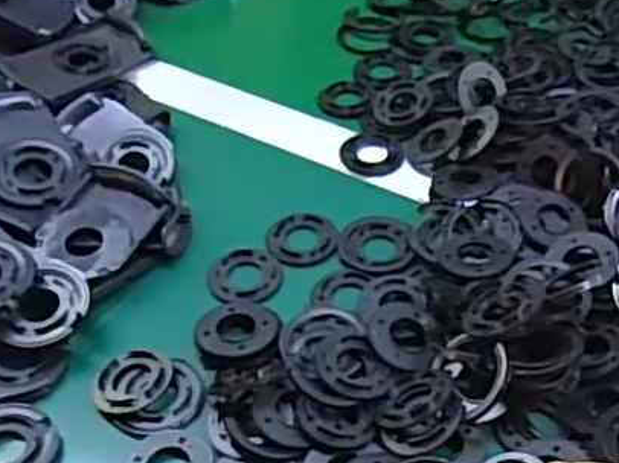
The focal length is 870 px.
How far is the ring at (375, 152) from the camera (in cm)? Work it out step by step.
Opposite edges: (339, 155), (403, 155)
True span ≈ 4.5 cm
Apparent span = 403 − 339 = 64 px
Depth = focal length × true span ÷ apparent span = 870 × 4.5 ÷ 64 = 61.2 cm
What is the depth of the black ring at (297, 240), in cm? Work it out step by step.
Opposite edges: (264, 240), (338, 240)
True span ≈ 4.7 cm
Apparent span = 338 − 264 = 74 px
Depth = focal length × true span ÷ apparent span = 870 × 4.7 ÷ 74 = 55.3 cm
